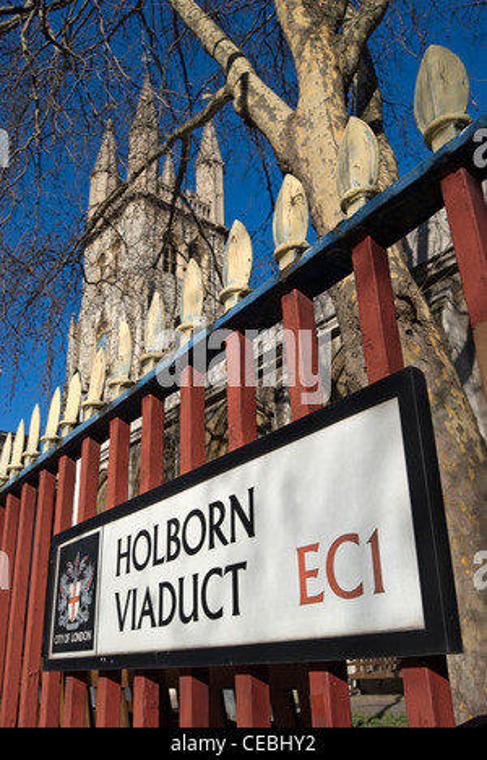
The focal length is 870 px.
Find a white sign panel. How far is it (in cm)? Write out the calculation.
Pixel: (254, 556)
Edges: (52, 621), (409, 504)
Size in the image = √((409 - 52)² + (621 - 504)²) = 376 px
Physical size ≈ 66.5 cm
Distance from the camera = focal length × physical size / size in the image = 870 × 66.5 / 376 = 153.9 cm
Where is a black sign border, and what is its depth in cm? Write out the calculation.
Pixel: (340, 647)
Edges: (44, 656), (440, 494)
Size in the image = √((440 - 44)² + (656 - 494)²) = 428 px
Physical size ≈ 66.0 cm
Distance from the camera = focal length × physical size / size in the image = 870 × 66.0 / 428 = 134.2 cm
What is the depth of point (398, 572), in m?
1.322
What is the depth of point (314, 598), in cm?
143.2
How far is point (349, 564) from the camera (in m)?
1.390
